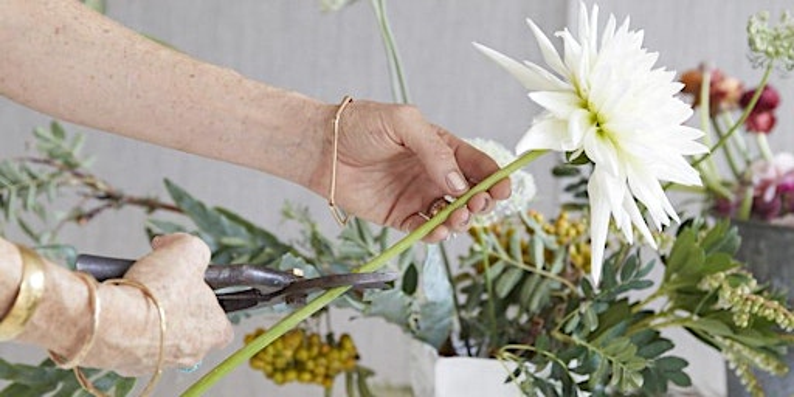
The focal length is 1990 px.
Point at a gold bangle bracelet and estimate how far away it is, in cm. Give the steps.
Pixel: (334, 163)
Endpoints: (337, 222), (345, 96)
Span in the image = √((345 - 337)² + (222 - 96)²) = 126 px
Actual span ≈ 7.5 cm
Distance = focal length · actual span / span in the image = 1990 · 7.5 / 126 = 118.5 cm
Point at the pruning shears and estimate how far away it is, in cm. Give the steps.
Pixel: (247, 283)
Endpoints: (76, 267), (386, 286)
Span in the image = √((386 - 76)² + (286 - 267)²) = 311 px
Actual span ≈ 15.9 cm
Distance = focal length · actual span / span in the image = 1990 · 15.9 / 311 = 101.7 cm
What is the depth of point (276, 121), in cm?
116.6
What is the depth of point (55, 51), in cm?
115.4
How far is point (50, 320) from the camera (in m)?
0.892
